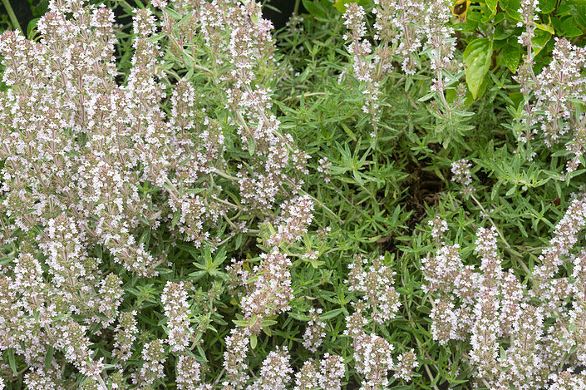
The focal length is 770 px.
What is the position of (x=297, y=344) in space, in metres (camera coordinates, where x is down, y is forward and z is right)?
(0.44, 2.26, 0.01)

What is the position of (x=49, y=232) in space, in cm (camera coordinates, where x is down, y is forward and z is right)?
(9, 185, -59)

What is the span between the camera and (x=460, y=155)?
238cm

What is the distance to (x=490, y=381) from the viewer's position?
195cm

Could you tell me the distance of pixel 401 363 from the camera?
1.94 m

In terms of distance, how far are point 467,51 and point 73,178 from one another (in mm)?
1217

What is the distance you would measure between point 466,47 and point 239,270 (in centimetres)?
99

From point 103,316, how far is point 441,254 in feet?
2.91

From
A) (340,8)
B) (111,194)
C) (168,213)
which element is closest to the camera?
(111,194)

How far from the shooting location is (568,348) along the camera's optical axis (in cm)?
198

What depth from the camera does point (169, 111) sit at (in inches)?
95.2

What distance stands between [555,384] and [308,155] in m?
0.88

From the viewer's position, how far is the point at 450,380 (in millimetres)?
1961

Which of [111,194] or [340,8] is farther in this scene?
[340,8]

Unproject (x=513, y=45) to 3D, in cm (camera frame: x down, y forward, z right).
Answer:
(-45, 234, 66)

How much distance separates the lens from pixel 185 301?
1862 millimetres

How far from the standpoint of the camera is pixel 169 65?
2.32m

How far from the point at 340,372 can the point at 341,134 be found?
2.64ft

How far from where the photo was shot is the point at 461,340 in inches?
79.7

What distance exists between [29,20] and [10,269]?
6.00ft

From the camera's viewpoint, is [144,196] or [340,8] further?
[340,8]

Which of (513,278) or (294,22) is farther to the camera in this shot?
(294,22)

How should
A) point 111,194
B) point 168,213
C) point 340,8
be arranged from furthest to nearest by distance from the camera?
point 340,8 > point 168,213 > point 111,194
